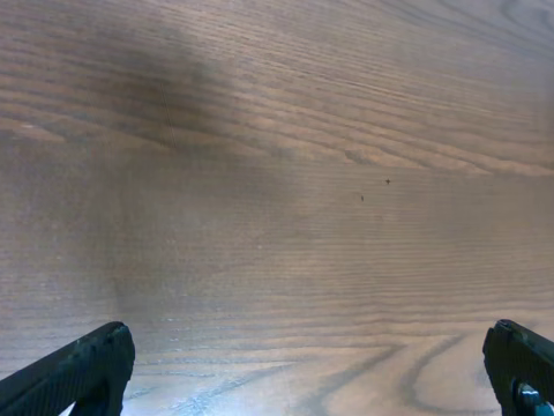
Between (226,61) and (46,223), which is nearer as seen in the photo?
(46,223)

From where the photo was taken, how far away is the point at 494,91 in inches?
18.57

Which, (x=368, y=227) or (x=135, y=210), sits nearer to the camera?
(x=135, y=210)

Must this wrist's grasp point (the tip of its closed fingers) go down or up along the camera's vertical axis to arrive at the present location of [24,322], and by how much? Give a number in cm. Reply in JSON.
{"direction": "down", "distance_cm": 4.2}

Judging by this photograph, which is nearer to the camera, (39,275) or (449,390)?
(39,275)

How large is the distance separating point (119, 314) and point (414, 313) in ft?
0.862

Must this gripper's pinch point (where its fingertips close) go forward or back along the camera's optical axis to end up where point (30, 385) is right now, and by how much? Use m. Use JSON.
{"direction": "back", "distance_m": 0.029}

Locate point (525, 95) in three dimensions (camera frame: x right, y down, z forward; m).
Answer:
(0.349, -0.158, 0.493)

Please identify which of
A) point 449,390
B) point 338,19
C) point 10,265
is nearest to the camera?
point 10,265

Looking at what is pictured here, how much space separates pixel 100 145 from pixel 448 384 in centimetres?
38.1

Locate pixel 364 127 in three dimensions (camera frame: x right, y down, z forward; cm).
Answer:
(9.2, -8.4, 38.6)

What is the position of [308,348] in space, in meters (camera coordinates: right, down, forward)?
(0.028, 0.120, 0.318)

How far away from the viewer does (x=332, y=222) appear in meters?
0.351

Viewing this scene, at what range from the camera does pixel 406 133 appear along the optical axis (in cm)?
40.4

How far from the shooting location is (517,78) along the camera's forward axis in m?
0.495

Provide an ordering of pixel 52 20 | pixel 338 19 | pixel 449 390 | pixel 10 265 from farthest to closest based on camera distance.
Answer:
pixel 338 19
pixel 449 390
pixel 52 20
pixel 10 265

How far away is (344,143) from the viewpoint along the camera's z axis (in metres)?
0.374

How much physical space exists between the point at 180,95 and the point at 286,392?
0.263m

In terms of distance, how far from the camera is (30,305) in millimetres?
264

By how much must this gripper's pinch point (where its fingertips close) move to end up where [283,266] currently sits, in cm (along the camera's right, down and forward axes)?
(-0.2, 1.7, 23.1)

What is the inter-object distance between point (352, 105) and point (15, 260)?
316 millimetres

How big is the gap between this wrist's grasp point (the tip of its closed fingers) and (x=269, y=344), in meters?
0.227

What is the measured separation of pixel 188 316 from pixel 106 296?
0.059 metres

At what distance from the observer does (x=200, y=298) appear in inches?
11.77

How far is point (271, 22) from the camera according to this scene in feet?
1.233

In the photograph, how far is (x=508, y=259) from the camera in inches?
16.39

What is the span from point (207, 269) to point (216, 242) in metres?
0.023
